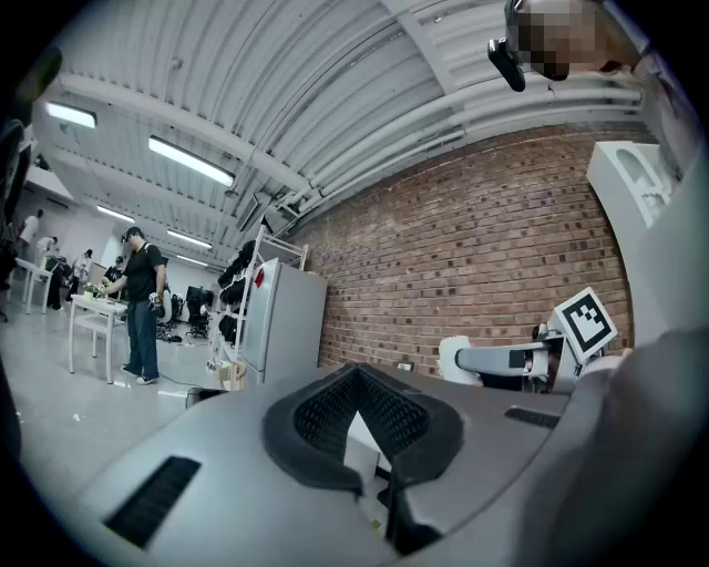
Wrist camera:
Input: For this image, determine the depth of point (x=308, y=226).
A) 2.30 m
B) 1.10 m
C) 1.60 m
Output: A
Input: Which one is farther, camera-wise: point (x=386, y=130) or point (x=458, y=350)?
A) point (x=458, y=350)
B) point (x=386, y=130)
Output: B
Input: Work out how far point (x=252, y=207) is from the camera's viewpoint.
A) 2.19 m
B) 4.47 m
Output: A
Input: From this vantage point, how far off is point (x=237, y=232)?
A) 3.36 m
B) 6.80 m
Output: A
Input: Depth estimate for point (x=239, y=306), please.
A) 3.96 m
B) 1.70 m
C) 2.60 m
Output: B
